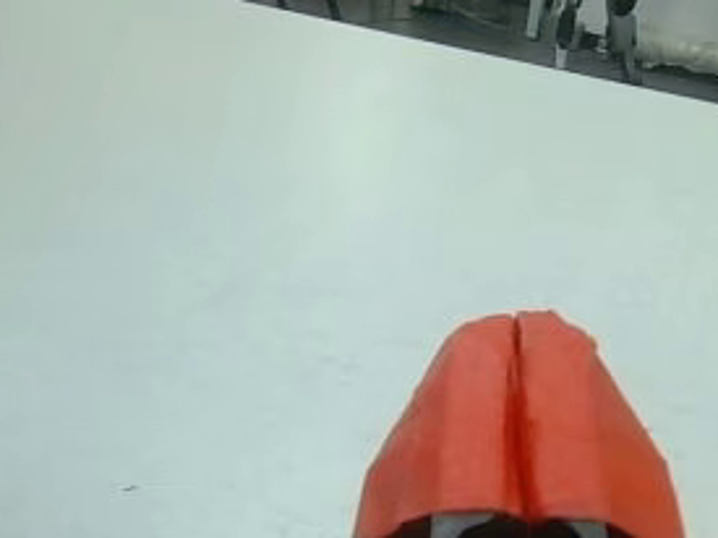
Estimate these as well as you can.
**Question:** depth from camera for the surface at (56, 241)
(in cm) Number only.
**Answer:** 32.8

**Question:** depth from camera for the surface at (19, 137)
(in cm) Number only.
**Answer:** 41.7

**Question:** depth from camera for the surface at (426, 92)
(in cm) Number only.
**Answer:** 53.2

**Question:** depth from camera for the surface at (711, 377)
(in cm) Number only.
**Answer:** 26.5

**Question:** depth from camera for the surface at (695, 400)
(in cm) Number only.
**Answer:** 25.2

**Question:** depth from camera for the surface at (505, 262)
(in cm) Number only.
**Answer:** 33.3

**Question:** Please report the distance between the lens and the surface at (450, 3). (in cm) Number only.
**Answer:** 381.7

